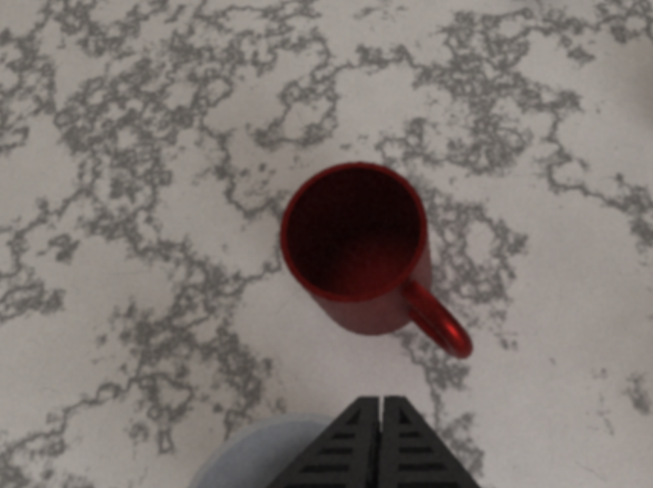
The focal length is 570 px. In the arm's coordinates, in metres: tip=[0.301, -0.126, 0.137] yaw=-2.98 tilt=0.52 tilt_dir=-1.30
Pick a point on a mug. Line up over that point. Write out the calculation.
Mug: at (366, 251)
Where the gripper would land: (415, 439)
Offset right in the picture ≈ -0.024 m
Offset up in the picture ≈ 0.095 m
Picture right, in the arm's axes = (cos(yaw), sin(yaw)) = (cos(-2.98), sin(-2.98)) = (-0.987, -0.161)
Picture up, in the arm's axes = (-sin(yaw), cos(yaw)) = (0.161, -0.987)
Move = offset right * picture right + offset up * picture up = -0.024 * (-0.987, -0.161) + 0.095 * (0.161, -0.987) = (0.039, -0.090) m
New position = tip + move = (0.301, -0.126) + (0.039, -0.090) = (0.340, -0.216) m
Length of the move = sqrt(0.039^2 + (-0.090)^2) = 0.098 m
Lined up before the move (within 0.02 m)? 0.098 >= 0.02, so no
